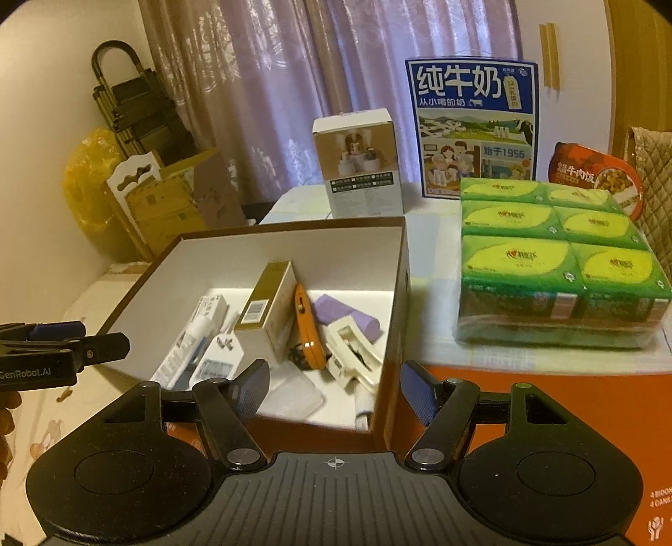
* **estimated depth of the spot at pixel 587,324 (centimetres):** 25.3
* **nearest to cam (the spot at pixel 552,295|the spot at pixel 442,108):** spot at pixel 552,295
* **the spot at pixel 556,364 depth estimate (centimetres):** 28.3
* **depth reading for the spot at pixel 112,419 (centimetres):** 6.2
